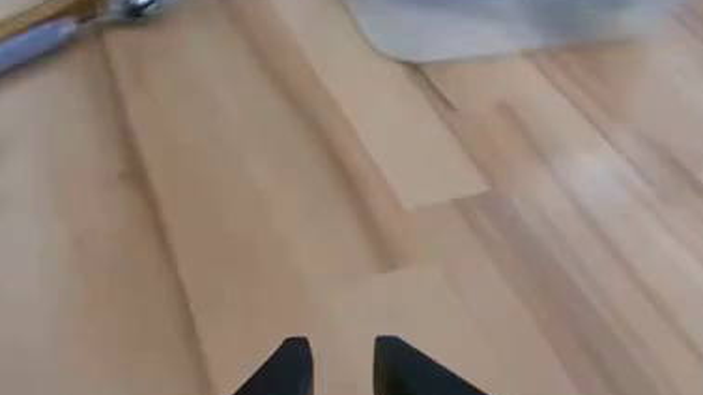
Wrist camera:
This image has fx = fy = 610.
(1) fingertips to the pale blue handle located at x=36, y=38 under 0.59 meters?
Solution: Yep.
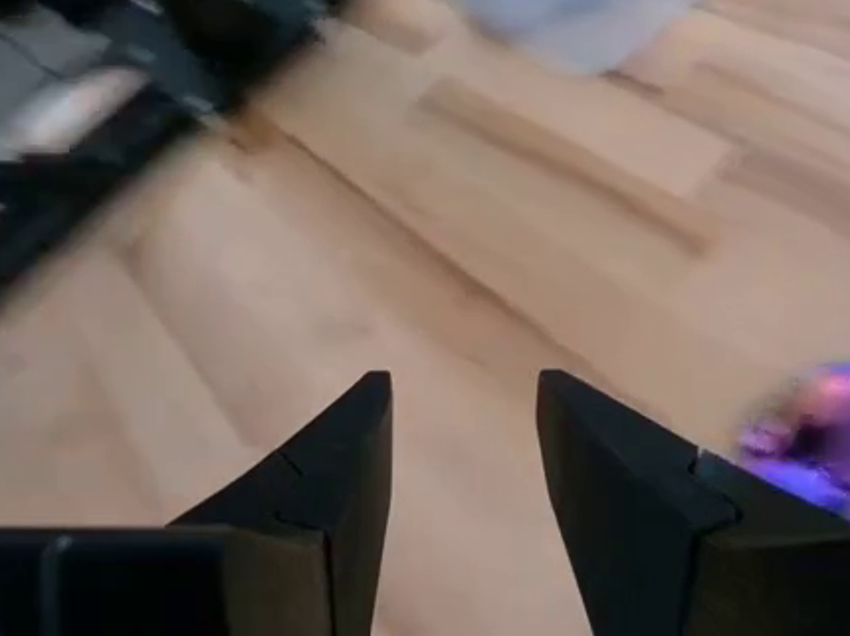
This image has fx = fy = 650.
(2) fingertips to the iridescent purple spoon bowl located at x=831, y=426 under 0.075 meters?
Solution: Nope.
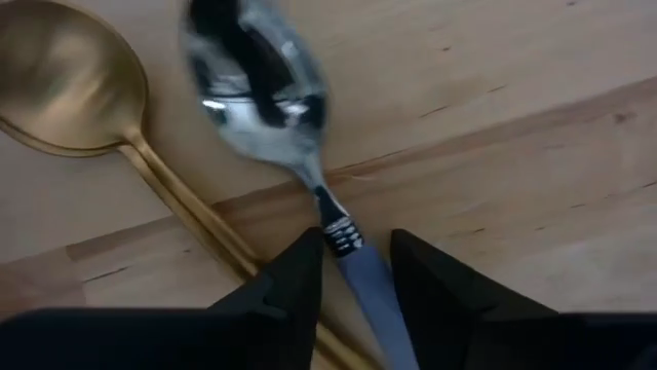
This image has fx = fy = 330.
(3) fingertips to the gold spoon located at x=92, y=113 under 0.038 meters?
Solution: Nope.
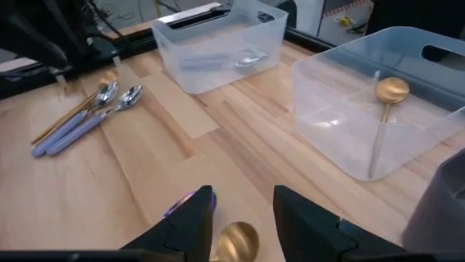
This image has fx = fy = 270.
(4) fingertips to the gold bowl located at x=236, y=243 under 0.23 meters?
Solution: Yep.
